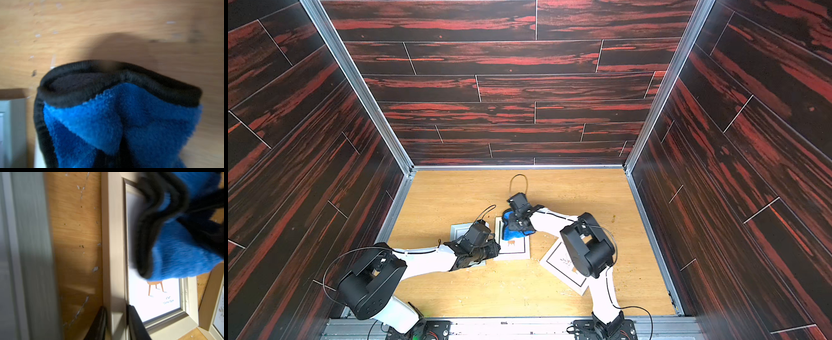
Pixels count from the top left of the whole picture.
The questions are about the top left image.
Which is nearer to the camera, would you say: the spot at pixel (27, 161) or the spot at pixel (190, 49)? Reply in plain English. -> The spot at pixel (190, 49) is nearer.
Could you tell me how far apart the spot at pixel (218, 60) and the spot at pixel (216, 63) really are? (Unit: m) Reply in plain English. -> Just about 0.003 m.
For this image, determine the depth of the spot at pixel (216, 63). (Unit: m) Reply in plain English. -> 0.093 m, roughly.
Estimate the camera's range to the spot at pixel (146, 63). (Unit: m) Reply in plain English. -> Depth: 0.104 m.
